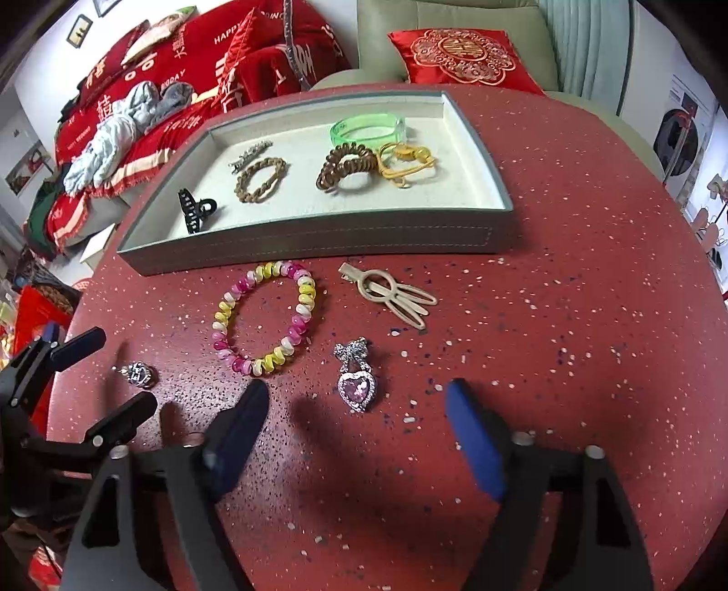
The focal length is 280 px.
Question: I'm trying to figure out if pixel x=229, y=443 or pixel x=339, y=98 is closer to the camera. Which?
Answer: pixel x=229, y=443

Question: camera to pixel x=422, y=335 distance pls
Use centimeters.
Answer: approximately 13.9 centimetres

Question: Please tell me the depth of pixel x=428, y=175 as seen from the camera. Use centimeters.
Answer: approximately 19.5 centimetres

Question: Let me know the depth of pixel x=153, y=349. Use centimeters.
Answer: approximately 16.0 centimetres

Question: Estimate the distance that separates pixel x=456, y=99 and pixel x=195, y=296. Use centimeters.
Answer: approximately 39.3 centimetres

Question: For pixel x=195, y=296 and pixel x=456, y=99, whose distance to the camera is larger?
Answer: pixel x=456, y=99

